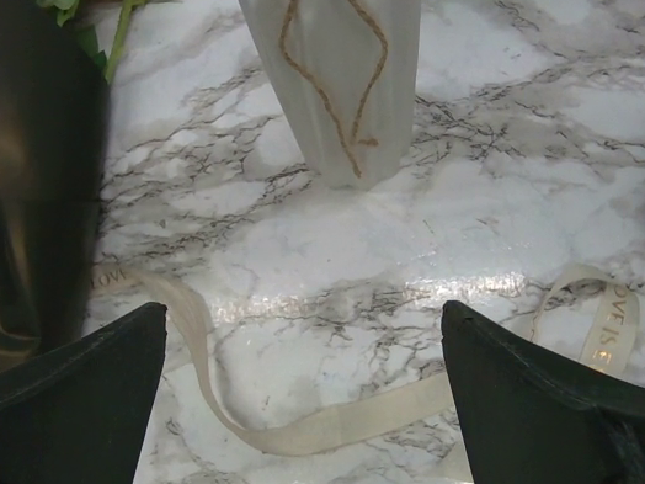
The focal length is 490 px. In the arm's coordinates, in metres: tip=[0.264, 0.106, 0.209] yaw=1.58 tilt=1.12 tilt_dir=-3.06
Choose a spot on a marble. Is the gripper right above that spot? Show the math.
Marble: pixel (565, 84)
Going straight down, the gripper lands at: (354, 346)
Error right in the picture ≈ 0.162 m
Error up in the picture ≈ 0.188 m
Picture right, in the arm's axes = (cos(yaw), sin(yaw)) = (cos(1.58), sin(1.58)) = (-0.009, 1.000)
Picture up, in the arm's axes = (-sin(yaw), cos(yaw)) = (-1.000, -0.009)
Move = error right × picture right + error up × picture up = 0.162 × (-0.009, 1.000) + 0.188 × (-1.000, -0.009) = (-0.189, 0.160) m
Target = tip + move = (0.264, 0.106) + (-0.189, 0.160) = (0.075, 0.266) m
Distance to move = √((-0.189)² + 0.160²) = 0.248 m
Lined up (within 0.02 m)? 0.248 ≥ 0.02, so no
